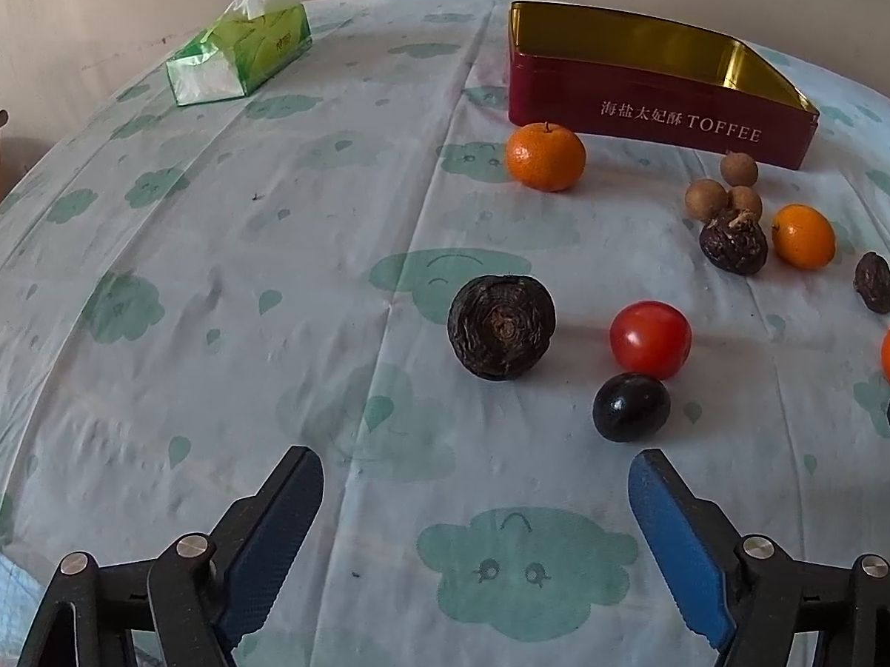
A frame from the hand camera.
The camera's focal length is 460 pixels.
Set the gripper width for the dark wrinkled fruit seen at column 503, row 316: how wide is it?
Answer:
0.037 m
Can you tell how far the green tissue pack seen at column 260, row 32 is from the camera?
Answer:
0.320 m
